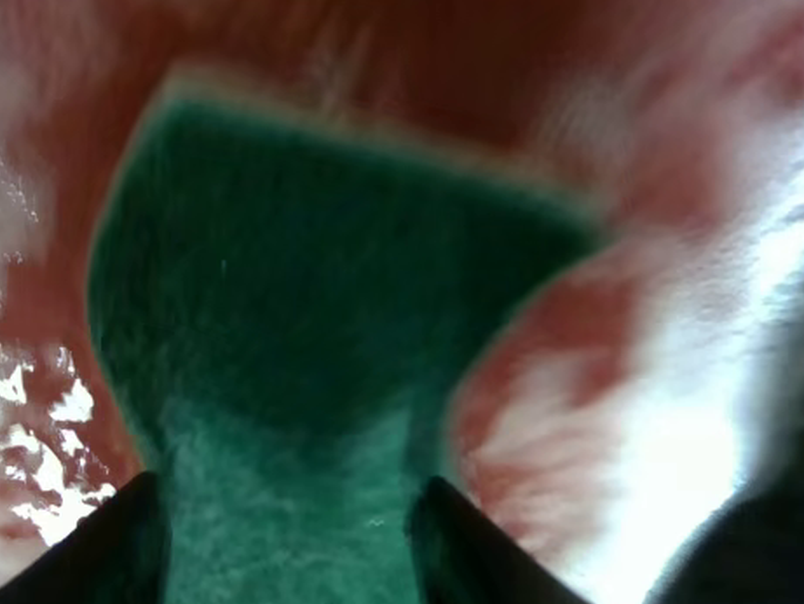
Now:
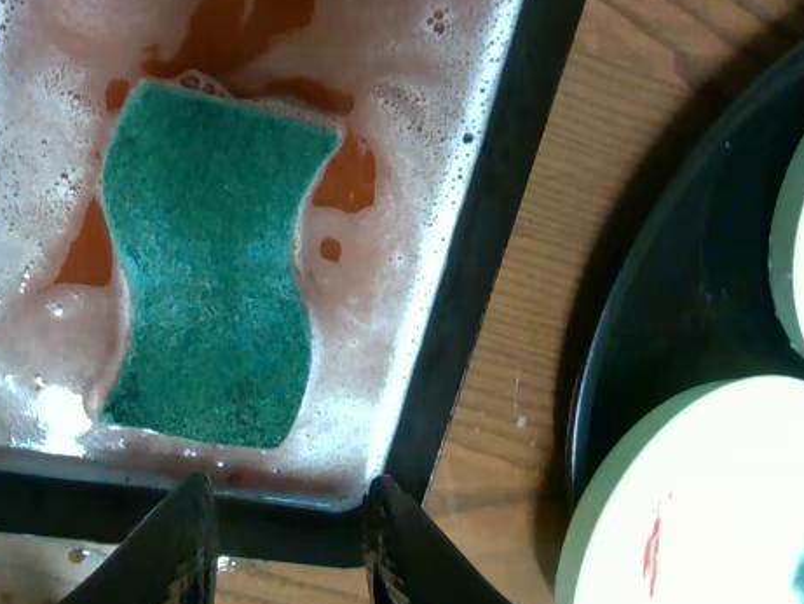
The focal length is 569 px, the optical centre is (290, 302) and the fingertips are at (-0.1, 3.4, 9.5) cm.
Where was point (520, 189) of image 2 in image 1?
out of view
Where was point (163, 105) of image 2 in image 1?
[211, 147]
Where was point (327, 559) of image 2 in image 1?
out of view
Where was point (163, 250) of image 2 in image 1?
[207, 428]
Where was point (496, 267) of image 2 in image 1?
out of view
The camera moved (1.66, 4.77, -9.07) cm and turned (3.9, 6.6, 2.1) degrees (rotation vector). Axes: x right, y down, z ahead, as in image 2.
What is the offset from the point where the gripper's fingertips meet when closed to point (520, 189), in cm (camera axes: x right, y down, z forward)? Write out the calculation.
In image 1: out of view, so can't triangulate
Depth by eye ≈ 19.9 cm
Right of the camera = (x - centre x) · depth / focal length = (520 - 290) · 19.9 / 569 = 8.0 cm
Down from the camera = (y - centre y) · depth / focal length = (189 - 302) · 19.9 / 569 = -4.0 cm
From the fingertips = (right, down, depth) - fingertips = (8.0, -4.0, 19.9) - (-0.1, 3.4, 9.5) = (8.1, -7.4, 10.4) cm
Would closing now pinch that exact spot? no
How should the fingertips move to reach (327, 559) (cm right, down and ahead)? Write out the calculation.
In image 1: out of view, so can't triangulate
Depth by eye ≈ 21.3 cm
Right of the camera = (x - centre x) · depth / focal length = (327 - 290) · 21.3 / 569 = 1.4 cm
Down from the camera = (y - centre y) · depth / focal length = (559 - 302) · 21.3 / 569 = 9.6 cm
From the fingertips = (right, down, depth) - fingertips = (1.4, 9.6, 21.3) - (-0.1, 3.4, 9.5) = (1.5, 6.2, 11.8) cm
Would closing now pinch that exact spot? no
